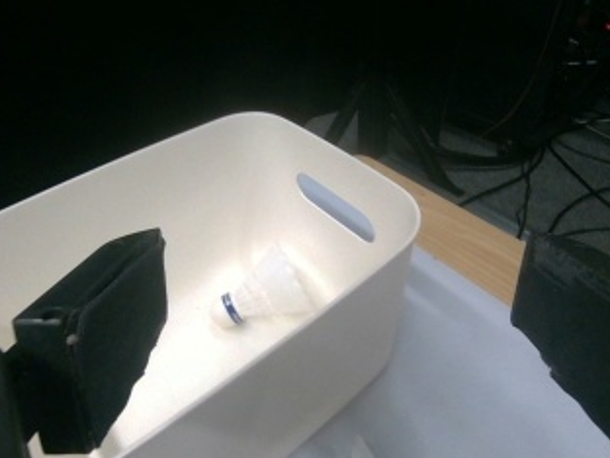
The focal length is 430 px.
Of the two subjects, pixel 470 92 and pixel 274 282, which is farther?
pixel 470 92

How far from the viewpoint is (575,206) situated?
1366 mm

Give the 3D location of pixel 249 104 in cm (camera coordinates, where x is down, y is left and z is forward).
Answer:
(-39.5, 17.7, 134.9)

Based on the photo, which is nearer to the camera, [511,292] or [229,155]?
[229,155]

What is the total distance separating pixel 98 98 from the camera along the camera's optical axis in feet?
3.437

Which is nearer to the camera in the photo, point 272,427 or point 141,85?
point 272,427

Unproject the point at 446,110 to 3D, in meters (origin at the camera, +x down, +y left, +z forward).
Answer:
(-0.427, -0.511, 1.543)

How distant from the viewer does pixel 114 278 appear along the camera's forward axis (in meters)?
0.072

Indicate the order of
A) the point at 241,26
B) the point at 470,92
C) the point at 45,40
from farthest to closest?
1. the point at 470,92
2. the point at 241,26
3. the point at 45,40

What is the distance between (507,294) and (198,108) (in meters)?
1.071

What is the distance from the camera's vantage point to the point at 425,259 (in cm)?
40.1

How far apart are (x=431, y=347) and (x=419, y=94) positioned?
4.203 ft

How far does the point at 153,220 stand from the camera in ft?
1.058

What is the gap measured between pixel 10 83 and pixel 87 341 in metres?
1.100

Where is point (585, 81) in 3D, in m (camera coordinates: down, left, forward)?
(-0.533, -1.012, 1.544)

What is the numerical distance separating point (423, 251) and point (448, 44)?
1111 mm

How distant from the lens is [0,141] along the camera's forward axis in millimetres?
957

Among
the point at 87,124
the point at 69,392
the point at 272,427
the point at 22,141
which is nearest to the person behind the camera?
the point at 69,392

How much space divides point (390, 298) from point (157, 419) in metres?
0.191

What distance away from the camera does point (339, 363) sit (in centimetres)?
23.6

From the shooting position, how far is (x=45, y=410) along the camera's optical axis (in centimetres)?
6.5

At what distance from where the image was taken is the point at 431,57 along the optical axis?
135.3 centimetres

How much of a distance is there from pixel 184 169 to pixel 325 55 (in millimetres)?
1243
